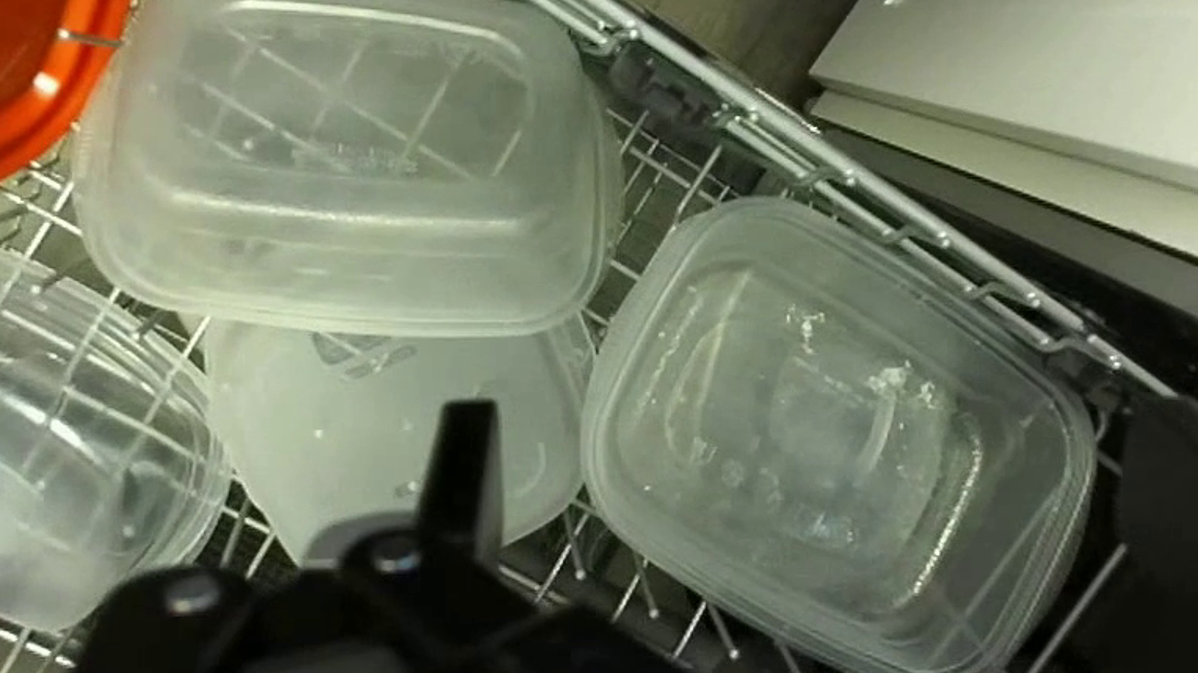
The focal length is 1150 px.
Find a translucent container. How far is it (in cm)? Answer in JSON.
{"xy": [836, 452], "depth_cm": 51.2}
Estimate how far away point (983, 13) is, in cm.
74.0
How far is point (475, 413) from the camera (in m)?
0.148
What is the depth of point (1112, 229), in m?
0.525
